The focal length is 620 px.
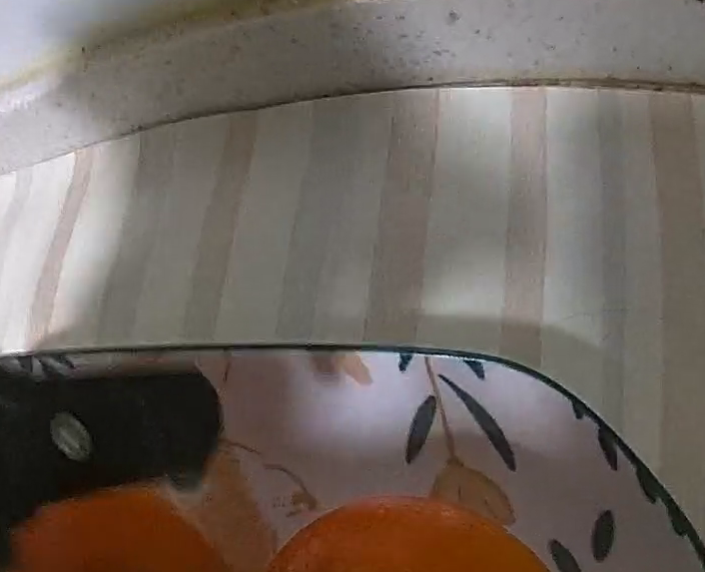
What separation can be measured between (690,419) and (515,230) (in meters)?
0.071

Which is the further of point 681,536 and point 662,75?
point 662,75

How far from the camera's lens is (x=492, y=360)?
132 mm

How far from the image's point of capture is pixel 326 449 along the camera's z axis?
0.500 feet

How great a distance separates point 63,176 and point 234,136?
0.290 feet

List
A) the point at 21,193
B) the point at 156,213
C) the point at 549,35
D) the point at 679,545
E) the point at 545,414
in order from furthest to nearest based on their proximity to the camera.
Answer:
1. the point at 21,193
2. the point at 156,213
3. the point at 549,35
4. the point at 545,414
5. the point at 679,545

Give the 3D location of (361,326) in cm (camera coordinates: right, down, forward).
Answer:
(0.3, 1.2, 17.7)

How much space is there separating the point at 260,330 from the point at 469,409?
0.250 feet

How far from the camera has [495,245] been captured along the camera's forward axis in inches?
6.83

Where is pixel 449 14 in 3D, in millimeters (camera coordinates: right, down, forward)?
(27, -83, 172)

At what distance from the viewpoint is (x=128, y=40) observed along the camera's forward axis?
20.1 cm

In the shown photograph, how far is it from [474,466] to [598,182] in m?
0.092

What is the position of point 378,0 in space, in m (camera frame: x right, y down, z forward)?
(0.006, -0.086, 0.171)

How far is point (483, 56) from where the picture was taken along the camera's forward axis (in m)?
0.187

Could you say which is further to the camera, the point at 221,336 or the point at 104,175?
the point at 104,175

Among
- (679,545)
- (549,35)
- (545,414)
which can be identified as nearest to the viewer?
(679,545)

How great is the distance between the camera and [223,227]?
208 millimetres

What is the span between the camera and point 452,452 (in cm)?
14.1

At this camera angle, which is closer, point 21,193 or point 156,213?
point 156,213

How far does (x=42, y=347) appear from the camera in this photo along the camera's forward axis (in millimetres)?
219

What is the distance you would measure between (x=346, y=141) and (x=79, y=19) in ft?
0.358

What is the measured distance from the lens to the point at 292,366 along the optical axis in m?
0.149

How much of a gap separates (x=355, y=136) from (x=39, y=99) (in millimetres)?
129
